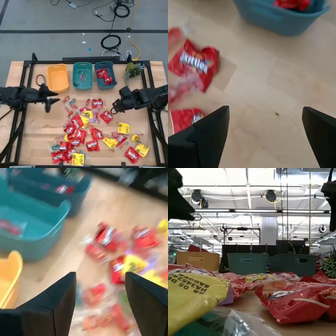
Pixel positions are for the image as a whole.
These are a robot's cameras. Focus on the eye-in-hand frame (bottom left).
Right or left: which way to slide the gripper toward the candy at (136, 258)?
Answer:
right
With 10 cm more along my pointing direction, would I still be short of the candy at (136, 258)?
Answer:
yes
